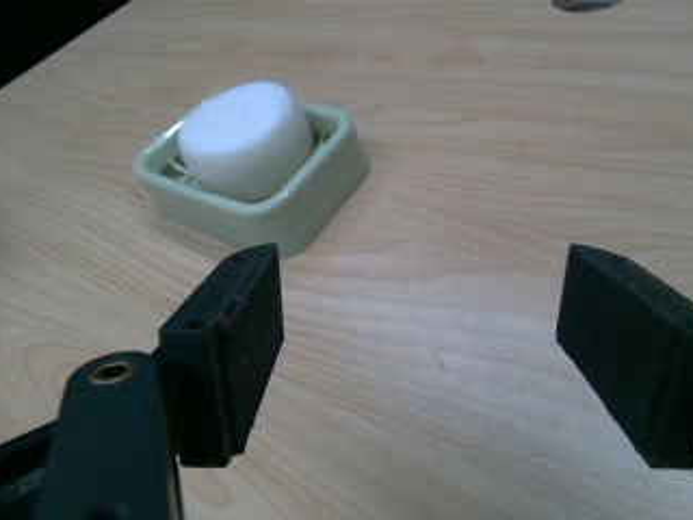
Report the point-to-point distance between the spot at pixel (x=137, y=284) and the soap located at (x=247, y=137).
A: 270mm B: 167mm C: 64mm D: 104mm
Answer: D
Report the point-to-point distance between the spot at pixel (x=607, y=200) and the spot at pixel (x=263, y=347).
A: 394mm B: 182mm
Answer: B
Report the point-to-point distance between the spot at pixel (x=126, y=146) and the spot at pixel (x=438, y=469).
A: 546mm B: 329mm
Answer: B
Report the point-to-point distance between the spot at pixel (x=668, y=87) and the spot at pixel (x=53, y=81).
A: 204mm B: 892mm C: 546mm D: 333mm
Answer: C
